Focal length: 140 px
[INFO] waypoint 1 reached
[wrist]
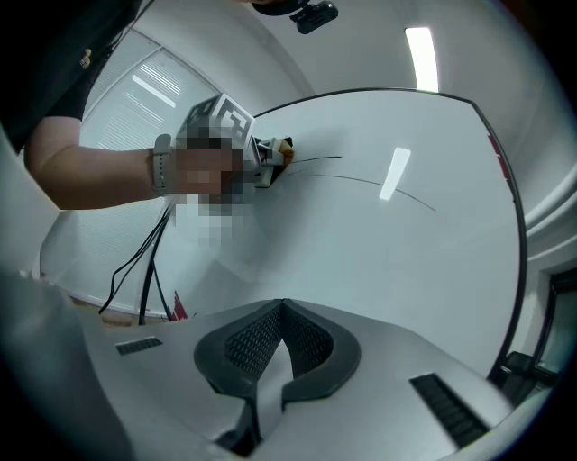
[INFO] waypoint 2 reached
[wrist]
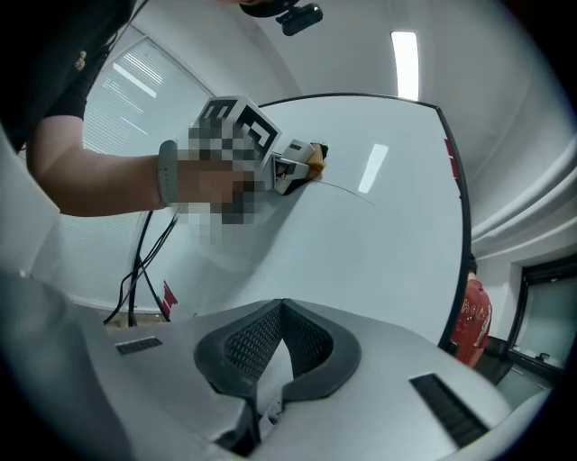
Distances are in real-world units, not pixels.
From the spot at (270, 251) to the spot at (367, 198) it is 7.6 in.
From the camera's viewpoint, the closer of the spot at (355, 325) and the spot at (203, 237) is the spot at (355, 325).
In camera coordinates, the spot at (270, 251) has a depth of 9.7 in.
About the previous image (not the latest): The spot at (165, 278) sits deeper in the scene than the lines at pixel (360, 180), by 9.6 in.
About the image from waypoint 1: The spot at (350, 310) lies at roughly 5.5 in from the camera.
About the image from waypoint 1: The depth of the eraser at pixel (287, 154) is 10.8 in.
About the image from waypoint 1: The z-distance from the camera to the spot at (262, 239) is 9.5 in.
